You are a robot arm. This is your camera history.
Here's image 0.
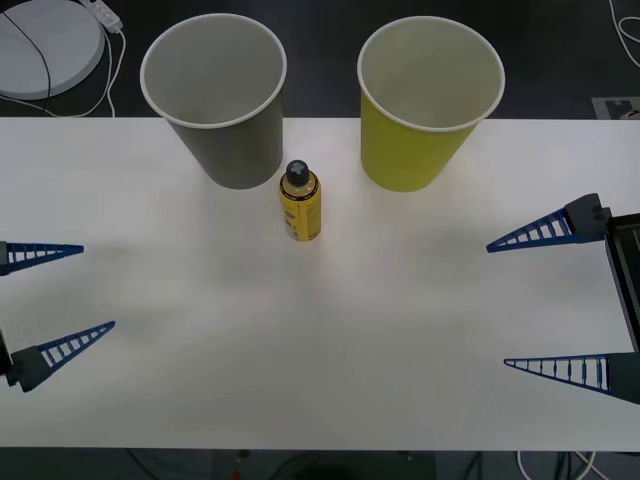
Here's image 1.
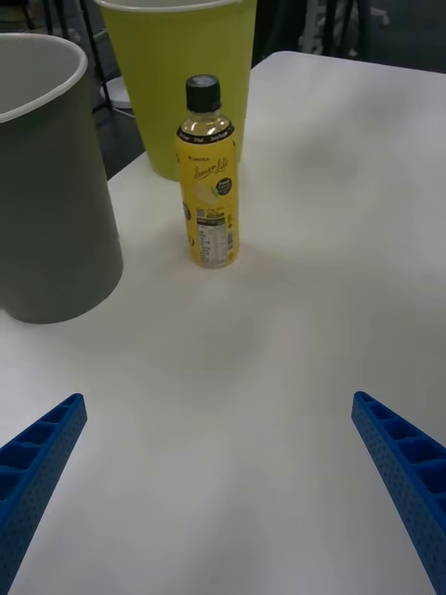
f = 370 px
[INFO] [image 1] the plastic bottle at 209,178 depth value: 13.9 inches
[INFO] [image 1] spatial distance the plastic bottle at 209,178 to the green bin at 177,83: 7.2 inches
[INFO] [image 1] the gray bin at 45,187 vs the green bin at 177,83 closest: the gray bin
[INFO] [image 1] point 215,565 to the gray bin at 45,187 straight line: 12.6 inches
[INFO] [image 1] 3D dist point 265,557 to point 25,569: 7.0 inches
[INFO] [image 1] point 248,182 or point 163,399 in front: point 163,399
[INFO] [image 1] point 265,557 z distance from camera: 10.6 inches
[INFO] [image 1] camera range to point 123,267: 18.2 inches
